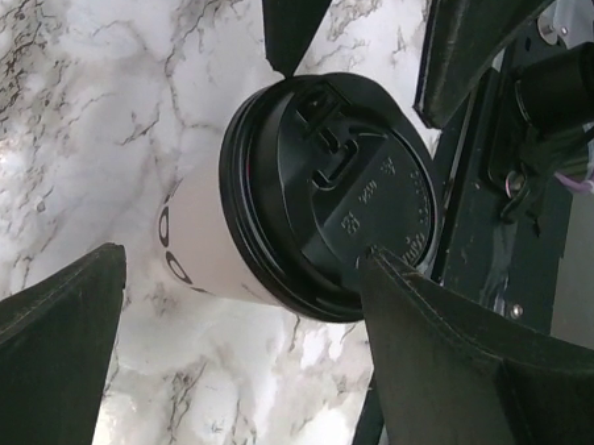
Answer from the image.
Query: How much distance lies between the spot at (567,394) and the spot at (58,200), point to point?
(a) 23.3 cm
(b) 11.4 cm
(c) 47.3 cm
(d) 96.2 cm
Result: a
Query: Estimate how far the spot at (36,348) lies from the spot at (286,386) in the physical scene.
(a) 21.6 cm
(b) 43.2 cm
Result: a
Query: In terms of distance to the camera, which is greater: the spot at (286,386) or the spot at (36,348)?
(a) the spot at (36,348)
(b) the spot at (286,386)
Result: b
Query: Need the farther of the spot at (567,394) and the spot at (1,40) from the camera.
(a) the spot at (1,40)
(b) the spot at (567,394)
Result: a
